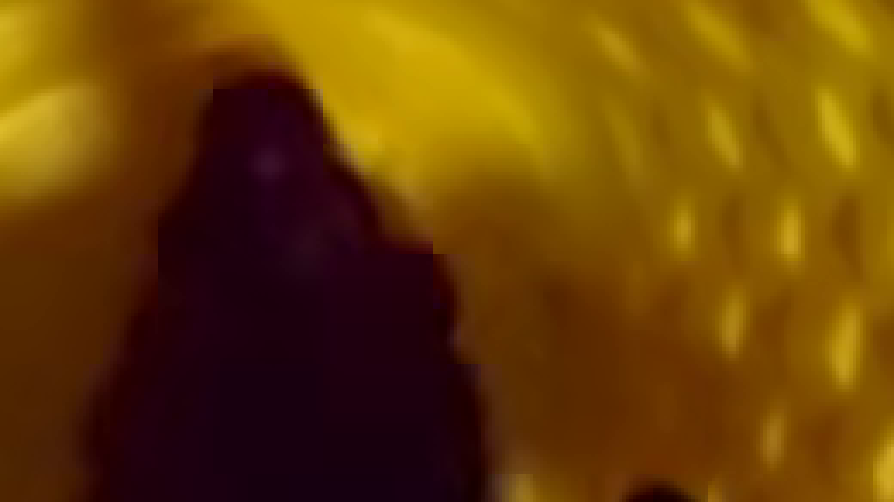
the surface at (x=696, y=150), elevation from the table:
3.0 cm
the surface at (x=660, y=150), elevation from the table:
2.3 cm
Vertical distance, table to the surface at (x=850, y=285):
5.5 cm
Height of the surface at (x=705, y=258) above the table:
2.7 cm
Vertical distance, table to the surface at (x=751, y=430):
3.6 cm
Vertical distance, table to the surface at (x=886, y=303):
6.1 cm
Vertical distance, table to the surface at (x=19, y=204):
0.0 cm
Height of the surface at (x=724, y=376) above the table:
3.1 cm
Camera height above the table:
20.9 cm
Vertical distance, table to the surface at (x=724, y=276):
3.1 cm
